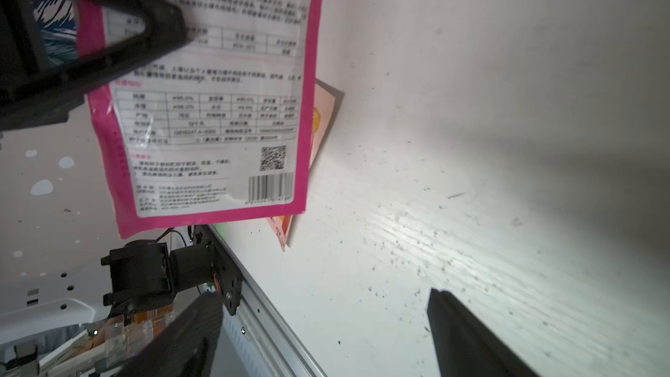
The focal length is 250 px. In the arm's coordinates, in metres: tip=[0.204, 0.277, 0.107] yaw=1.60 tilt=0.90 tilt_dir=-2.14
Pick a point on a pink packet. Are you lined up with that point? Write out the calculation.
Pink packet: at (203, 121)
Spot straight below the gripper: (437, 242)
Error right in the picture ≈ -0.060 m
Error up in the picture ≈ 0.067 m
Picture right, in the arm's axes = (cos(yaw), sin(yaw)) = (cos(1.60), sin(1.60)) = (-0.029, 1.000)
Picture up, in the arm's axes = (-sin(yaw), cos(yaw)) = (-1.000, -0.029)
Move = error right * picture right + error up * picture up = -0.060 * (-0.029, 1.000) + 0.067 * (-1.000, -0.029) = (-0.065, -0.062) m
Target = tip + move = (0.204, 0.277) + (-0.065, -0.062) = (0.139, 0.215) m
Length of the move = sqrt((-0.065)^2 + (-0.062)^2) = 0.090 m
Lined up (within 0.02 m)? 0.090 >= 0.02, so no
